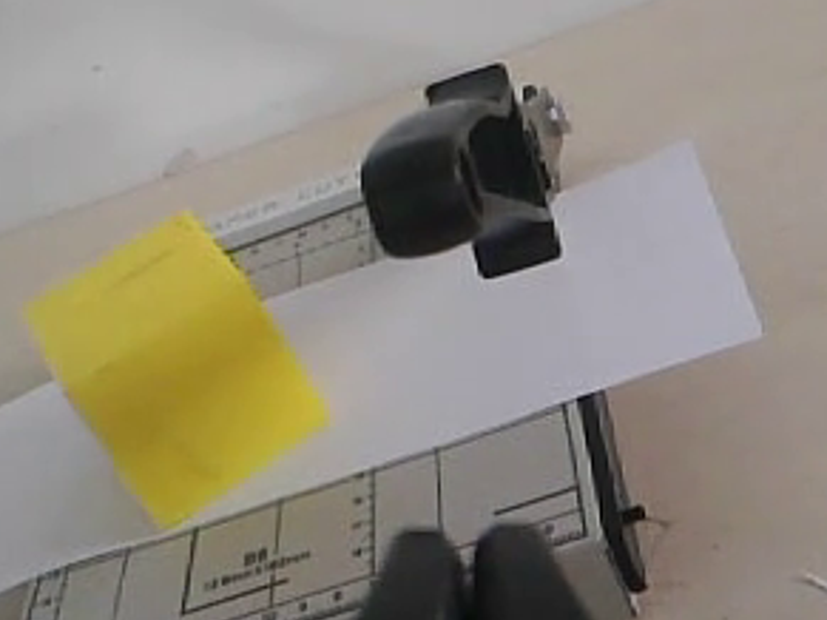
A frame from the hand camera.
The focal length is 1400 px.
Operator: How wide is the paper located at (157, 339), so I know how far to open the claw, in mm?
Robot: Somewhere near 59 mm.
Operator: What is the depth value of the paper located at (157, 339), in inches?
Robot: About 15.7 in from the camera.
